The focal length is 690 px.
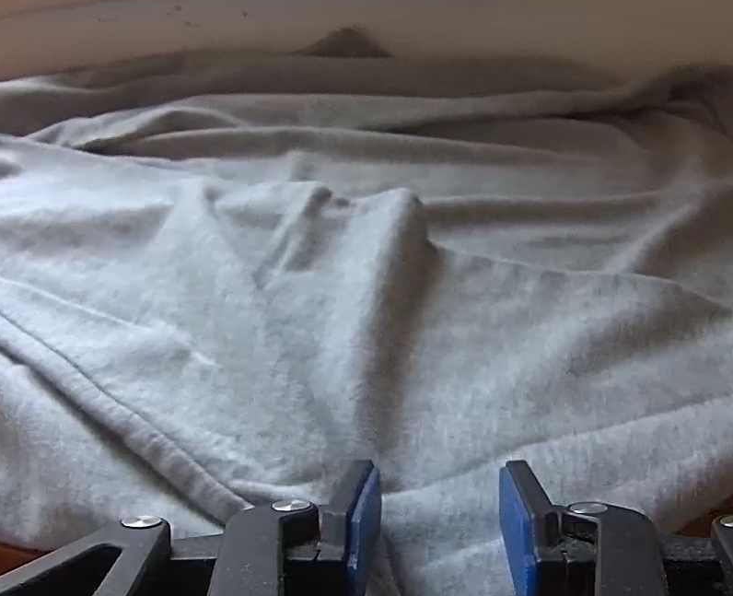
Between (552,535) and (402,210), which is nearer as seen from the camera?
(552,535)

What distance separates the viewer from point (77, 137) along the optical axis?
0.395m

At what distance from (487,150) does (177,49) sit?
29.3 cm

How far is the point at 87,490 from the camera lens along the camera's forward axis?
6.83 inches

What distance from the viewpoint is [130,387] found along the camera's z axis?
20.9 centimetres

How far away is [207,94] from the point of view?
0.460 meters

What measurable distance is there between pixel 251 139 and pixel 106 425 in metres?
0.230

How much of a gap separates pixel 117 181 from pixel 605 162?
0.261 metres

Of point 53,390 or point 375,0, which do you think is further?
point 375,0

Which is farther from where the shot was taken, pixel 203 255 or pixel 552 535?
pixel 203 255

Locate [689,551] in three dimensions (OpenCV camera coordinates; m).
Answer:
(0.043, 0.034, 0.083)

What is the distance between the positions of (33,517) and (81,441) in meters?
0.026

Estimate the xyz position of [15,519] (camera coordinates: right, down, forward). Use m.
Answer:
(-0.101, 0.061, 0.174)

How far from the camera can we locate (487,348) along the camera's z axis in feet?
0.751

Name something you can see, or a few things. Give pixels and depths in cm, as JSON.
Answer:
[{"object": "grey fleece garment", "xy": [285, 271], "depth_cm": 27.1}]

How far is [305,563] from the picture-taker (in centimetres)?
9.1

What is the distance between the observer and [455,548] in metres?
0.145

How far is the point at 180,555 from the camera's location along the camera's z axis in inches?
3.45
